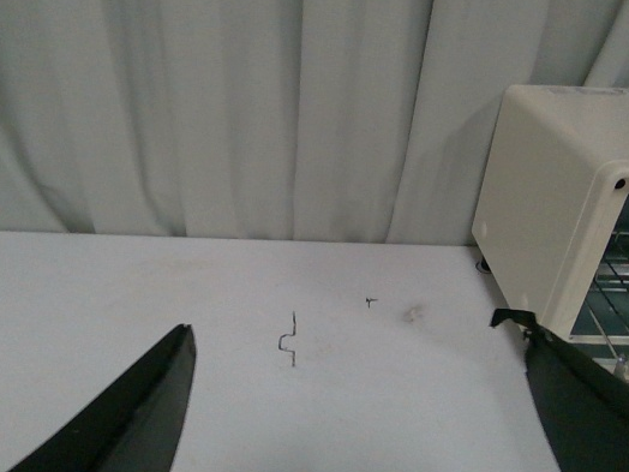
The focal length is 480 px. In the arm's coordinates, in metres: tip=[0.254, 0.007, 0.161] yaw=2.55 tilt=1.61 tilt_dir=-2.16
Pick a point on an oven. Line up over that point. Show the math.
Oven: pixel (558, 207)
Where the gripper would land: below the picture
Offset right in the picture ~ 0.185 m
Offset up in the picture ~ 0.245 m
Picture right, in the arm's axes = (cos(yaw), sin(yaw)) = (cos(2.55), sin(2.55)) = (-0.830, 0.558)
Picture up, in the arm's axes = (-sin(yaw), cos(yaw)) = (-0.558, -0.830)
Move = offset right * picture right + offset up * picture up = 0.185 * (-0.830, 0.558) + 0.245 * (-0.558, -0.830) = (-0.290, -0.100) m
New position = tip + move = (0.254, 0.007) + (-0.290, -0.100) = (-0.036, -0.093) m
Distance to move = sqrt((-0.290)**2 + (-0.100)**2) = 0.307 m
Lined up already (within 0.02 m)? 0.307 >= 0.02, so no
